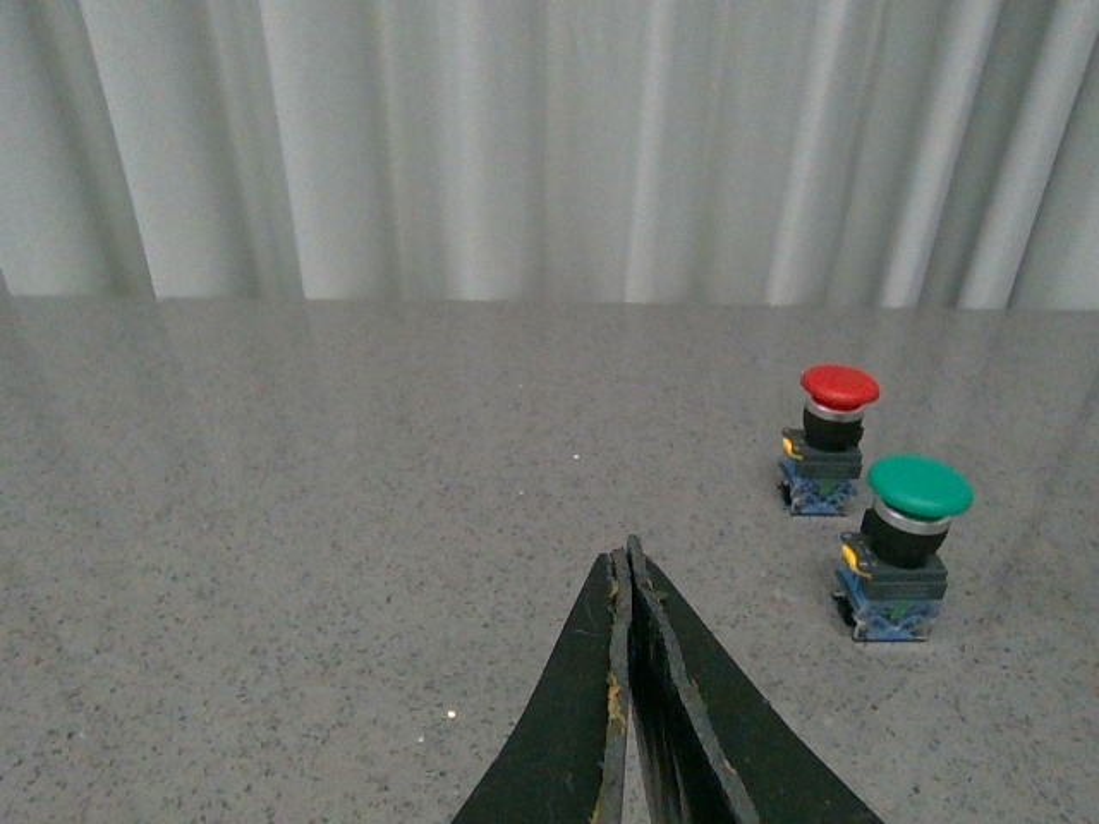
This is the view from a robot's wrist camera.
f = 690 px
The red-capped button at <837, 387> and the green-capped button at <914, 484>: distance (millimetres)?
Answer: The segment joining the red-capped button at <837, 387> and the green-capped button at <914, 484> has a length of 86 mm.
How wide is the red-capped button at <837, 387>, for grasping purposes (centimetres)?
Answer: To fit around the red-capped button at <837, 387>, the fingers should spread 3.6 cm.
